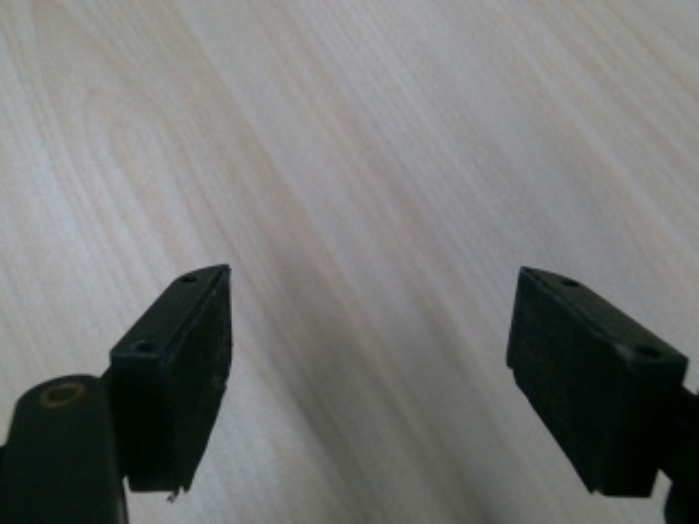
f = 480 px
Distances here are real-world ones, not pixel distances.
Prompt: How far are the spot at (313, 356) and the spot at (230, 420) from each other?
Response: 1.1 in

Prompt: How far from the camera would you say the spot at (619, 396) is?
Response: 2.7 in from the camera.

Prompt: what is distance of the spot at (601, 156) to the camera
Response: It's about 5.5 in away.

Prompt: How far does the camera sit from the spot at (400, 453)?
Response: Somewhere near 5.1 in.

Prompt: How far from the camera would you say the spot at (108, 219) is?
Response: Its depth is about 5.3 in.

